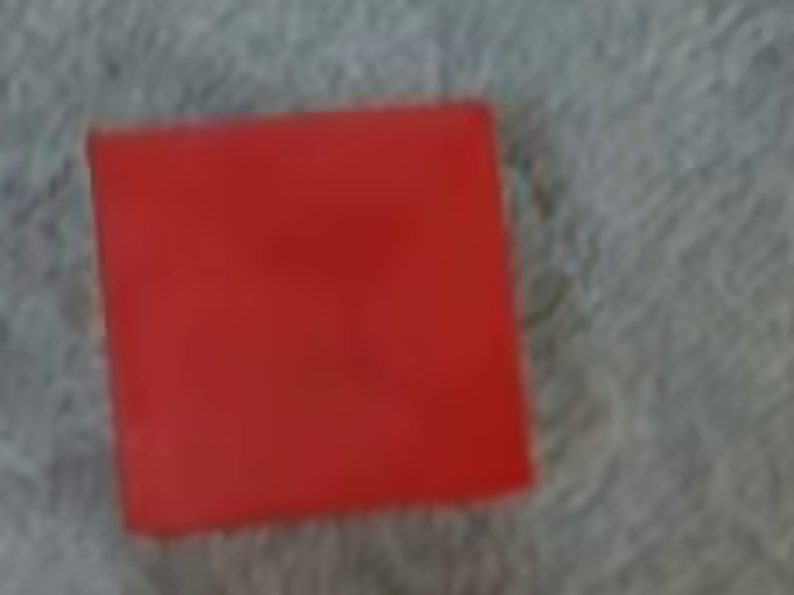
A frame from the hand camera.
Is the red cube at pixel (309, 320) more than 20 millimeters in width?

Yes

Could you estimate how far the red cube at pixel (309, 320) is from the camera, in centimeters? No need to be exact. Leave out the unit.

19

